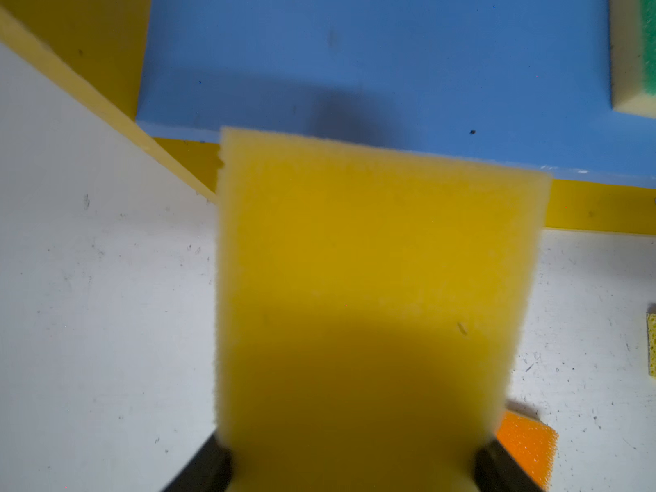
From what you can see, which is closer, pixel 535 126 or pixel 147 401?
pixel 535 126

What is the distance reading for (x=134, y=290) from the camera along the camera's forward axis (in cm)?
24.8

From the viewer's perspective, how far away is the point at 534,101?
13.3 cm

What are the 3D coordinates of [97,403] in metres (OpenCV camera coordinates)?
(-0.182, 0.117, 0.239)

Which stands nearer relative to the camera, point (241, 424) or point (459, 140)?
point (241, 424)

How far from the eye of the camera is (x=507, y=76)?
0.437 ft

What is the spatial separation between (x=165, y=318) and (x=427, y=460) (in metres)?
0.242

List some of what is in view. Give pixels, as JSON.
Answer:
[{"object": "plain yellow sponge", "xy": [375, 276]}]

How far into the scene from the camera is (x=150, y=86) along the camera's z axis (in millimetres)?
121

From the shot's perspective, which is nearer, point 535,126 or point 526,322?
point 535,126

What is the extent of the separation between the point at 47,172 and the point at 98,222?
0.190 feet

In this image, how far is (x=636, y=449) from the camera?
26.5cm

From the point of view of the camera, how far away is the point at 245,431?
67 millimetres

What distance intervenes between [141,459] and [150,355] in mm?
75

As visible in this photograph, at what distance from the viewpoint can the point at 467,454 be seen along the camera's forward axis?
0.215 feet

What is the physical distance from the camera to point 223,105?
0.122 meters

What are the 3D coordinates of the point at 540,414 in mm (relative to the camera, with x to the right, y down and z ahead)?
(211, 156, 262)

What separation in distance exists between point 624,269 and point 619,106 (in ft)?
0.809
